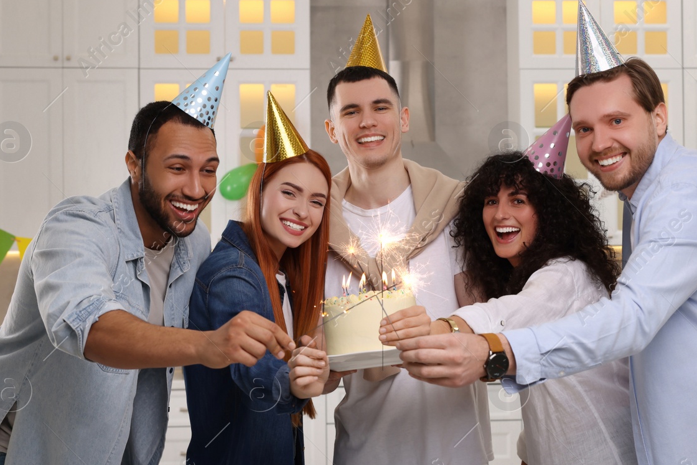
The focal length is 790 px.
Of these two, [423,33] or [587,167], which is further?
[423,33]

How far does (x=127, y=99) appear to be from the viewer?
3.86 meters

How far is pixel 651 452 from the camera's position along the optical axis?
4.46ft

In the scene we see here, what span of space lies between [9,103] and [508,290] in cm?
293

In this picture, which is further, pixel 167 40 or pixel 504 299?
pixel 167 40

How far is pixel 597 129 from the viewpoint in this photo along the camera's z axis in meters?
1.51

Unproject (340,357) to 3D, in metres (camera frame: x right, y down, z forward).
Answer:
(-0.01, 0.20, 1.27)

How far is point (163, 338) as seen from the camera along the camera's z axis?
1.14 meters

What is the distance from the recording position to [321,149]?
4.23m

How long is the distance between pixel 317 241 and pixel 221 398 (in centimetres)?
38

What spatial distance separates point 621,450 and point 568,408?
0.42 ft

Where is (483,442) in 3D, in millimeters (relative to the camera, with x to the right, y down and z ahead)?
(308, 477, 1770)

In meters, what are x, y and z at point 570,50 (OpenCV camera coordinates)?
(1.09, -0.89, 3.87)

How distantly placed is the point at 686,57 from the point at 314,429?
255cm

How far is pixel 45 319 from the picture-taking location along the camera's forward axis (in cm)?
123

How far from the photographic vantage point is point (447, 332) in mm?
1408

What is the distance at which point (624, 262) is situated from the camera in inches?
65.7

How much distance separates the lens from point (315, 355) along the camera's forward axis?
1290 mm

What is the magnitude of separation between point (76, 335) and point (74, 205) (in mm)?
303

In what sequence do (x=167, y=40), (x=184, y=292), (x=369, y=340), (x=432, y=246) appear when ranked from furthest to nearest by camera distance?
(x=167, y=40) → (x=432, y=246) → (x=184, y=292) → (x=369, y=340)

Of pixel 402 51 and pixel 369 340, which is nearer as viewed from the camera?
pixel 369 340

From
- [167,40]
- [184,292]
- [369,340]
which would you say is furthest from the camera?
[167,40]

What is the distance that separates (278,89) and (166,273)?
243 cm
